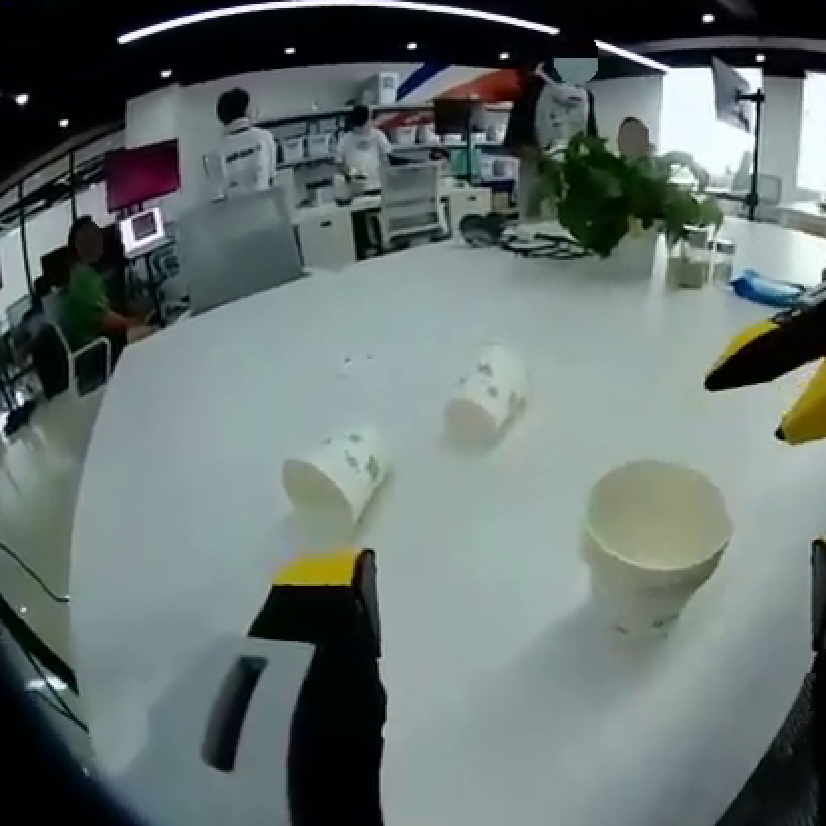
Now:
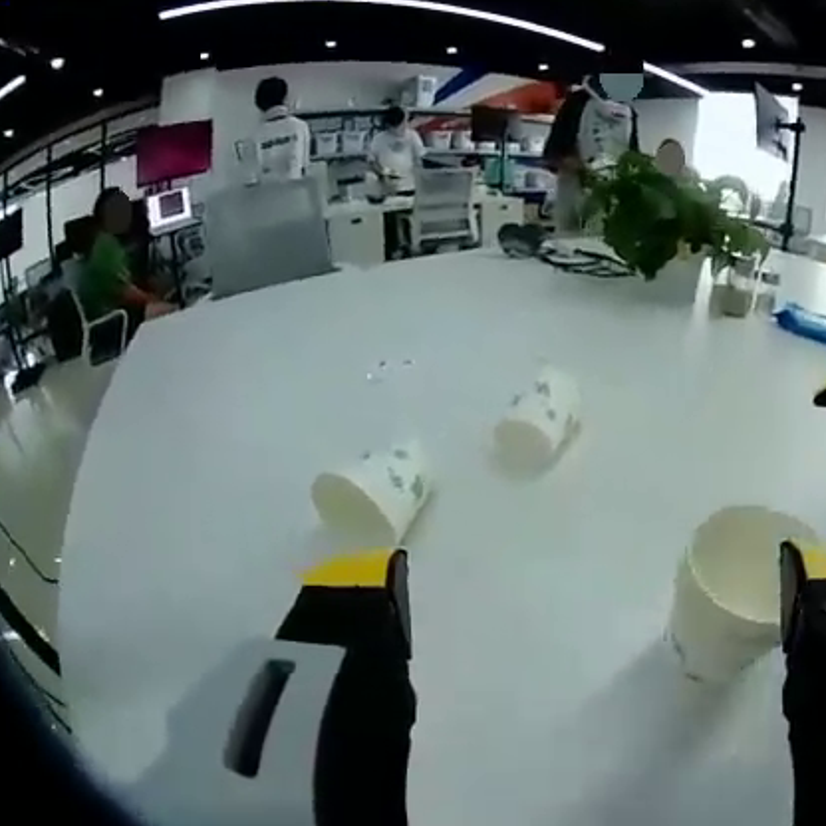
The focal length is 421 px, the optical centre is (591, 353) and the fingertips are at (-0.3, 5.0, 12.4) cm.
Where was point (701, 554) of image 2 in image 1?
[600, 511]
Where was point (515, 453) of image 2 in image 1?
[464, 432]
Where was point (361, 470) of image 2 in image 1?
[322, 455]
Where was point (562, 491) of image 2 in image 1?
[509, 464]
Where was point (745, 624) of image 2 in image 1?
[652, 574]
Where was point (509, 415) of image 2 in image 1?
[455, 396]
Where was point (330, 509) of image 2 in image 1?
[299, 495]
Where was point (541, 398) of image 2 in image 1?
[482, 377]
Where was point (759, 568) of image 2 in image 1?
[667, 522]
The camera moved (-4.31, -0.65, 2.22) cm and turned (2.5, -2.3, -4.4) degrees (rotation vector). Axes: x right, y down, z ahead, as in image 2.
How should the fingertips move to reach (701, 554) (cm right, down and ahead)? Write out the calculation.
Same point in image 1: (600, 511)
Lens distortion: too large to triangulate
Depth ≈ 17.9 cm
Right of the camera ≈ 5.3 cm
Down from the camera ≈ 9.6 cm
From the fingertips = (right, down, depth) - fingertips = (5.3, 9.6, 17.9) - (-0.3, 5.0, 12.4) = (5.6, 4.6, 5.5) cm
Between the fingers? no
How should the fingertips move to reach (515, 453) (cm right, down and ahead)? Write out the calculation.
Same point in image 1: (464, 432)
Lens distortion: too large to triangulate
Depth ≈ 36.4 cm
Right of the camera ≈ -6.8 cm
Down from the camera ≈ 9.0 cm
From the fingertips = (right, down, depth) - fingertips = (-6.8, 9.0, 36.4) - (-0.3, 5.0, 12.4) = (-6.5, 4.0, 24.0) cm
Between the fingers? no
